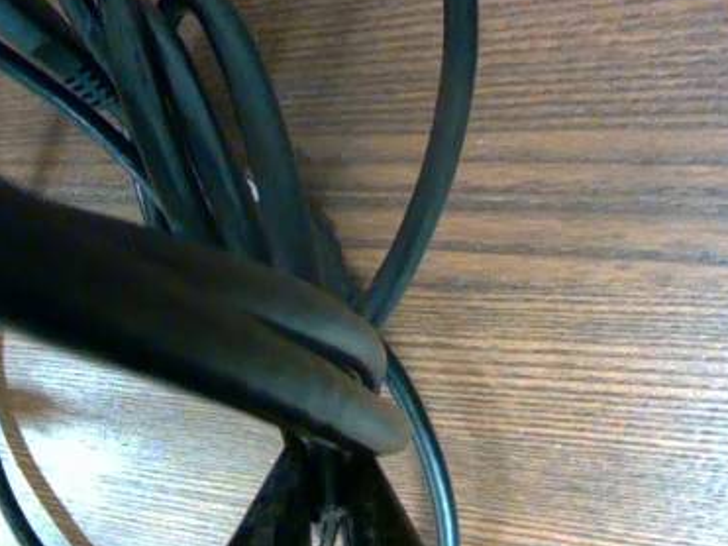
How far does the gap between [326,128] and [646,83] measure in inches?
2.84

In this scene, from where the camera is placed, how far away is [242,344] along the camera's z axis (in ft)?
0.206

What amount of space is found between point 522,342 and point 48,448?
0.525ft

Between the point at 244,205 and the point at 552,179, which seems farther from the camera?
the point at 552,179

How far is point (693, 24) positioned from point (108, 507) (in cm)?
21.2

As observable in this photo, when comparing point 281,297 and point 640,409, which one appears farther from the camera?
point 640,409

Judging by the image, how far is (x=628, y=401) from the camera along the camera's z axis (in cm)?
14.9

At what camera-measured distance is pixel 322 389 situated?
76 millimetres

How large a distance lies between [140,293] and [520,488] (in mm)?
133

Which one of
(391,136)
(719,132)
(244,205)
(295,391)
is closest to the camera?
(295,391)

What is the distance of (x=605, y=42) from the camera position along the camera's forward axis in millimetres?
135

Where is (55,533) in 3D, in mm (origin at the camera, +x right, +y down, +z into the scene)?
(-107, 90, 217)

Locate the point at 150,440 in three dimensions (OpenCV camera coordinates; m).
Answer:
(-0.066, 0.052, 0.195)

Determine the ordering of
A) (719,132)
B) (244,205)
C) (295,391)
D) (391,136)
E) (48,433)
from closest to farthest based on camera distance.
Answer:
1. (295,391)
2. (244,205)
3. (719,132)
4. (391,136)
5. (48,433)

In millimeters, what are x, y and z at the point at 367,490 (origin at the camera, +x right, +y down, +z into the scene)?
(0, 26, 79)

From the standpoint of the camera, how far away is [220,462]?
18.8 cm

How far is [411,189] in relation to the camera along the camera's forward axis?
0.154 metres

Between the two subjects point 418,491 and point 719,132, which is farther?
point 418,491

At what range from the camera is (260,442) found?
0.183 meters

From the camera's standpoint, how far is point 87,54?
139 mm

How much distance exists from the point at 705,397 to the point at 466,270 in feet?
0.193

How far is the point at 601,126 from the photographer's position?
13.8 cm
